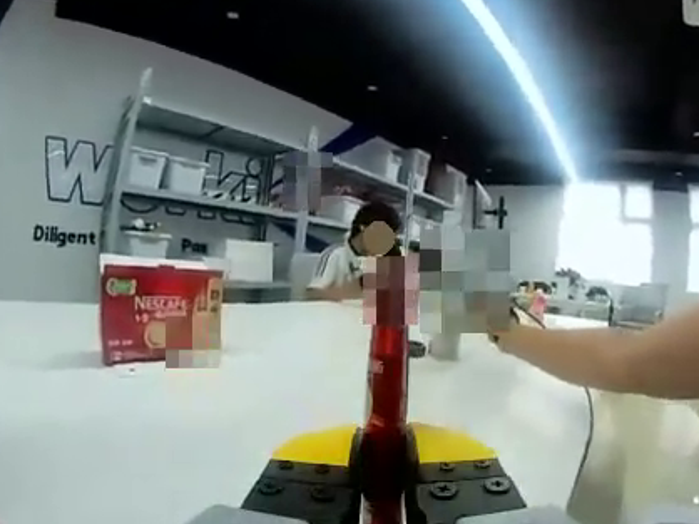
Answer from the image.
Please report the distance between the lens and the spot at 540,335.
In this image, the depth of the spot at 540,335 is roughly 21.8 inches.

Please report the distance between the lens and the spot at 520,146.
In this image, the depth of the spot at 520,146 is roughly 165.7 inches.

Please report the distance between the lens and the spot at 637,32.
In this image, the depth of the spot at 637,32 is roughly 58.2 inches.

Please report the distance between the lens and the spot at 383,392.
In this image, the depth of the spot at 383,392 is roughly 4.0 inches.

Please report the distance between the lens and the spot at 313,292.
In this image, the depth of the spot at 313,292 is roughly 67.6 inches.

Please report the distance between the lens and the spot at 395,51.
In this image, the depth of the spot at 395,51 is roughly 102.4 inches.

